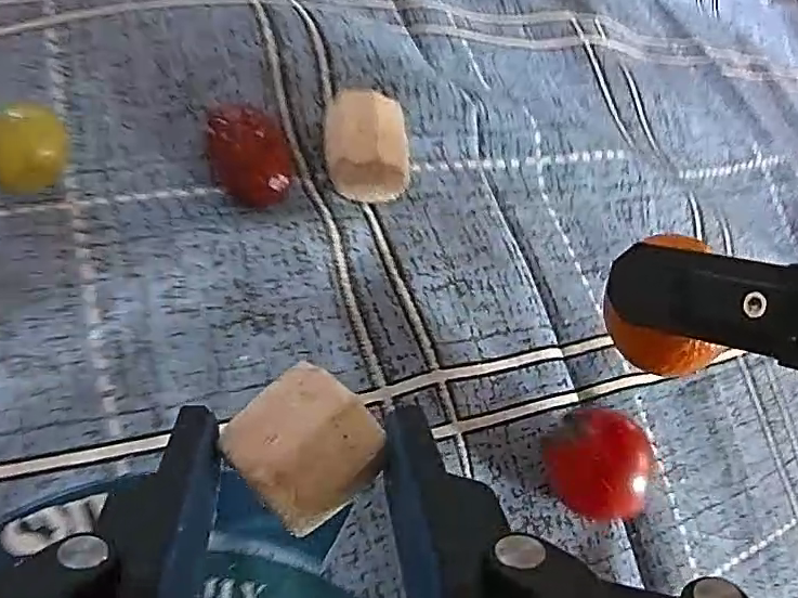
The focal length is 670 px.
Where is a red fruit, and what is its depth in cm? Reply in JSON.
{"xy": [249, 156], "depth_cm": 18.2}
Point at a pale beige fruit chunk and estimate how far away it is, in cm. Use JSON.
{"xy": [303, 449], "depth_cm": 11.0}
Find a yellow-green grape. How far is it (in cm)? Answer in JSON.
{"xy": [22, 147], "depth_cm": 16.1}
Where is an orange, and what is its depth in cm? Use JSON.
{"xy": [658, 351], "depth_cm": 13.8}
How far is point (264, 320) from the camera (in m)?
0.173
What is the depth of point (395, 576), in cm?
14.8
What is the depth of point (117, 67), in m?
0.200
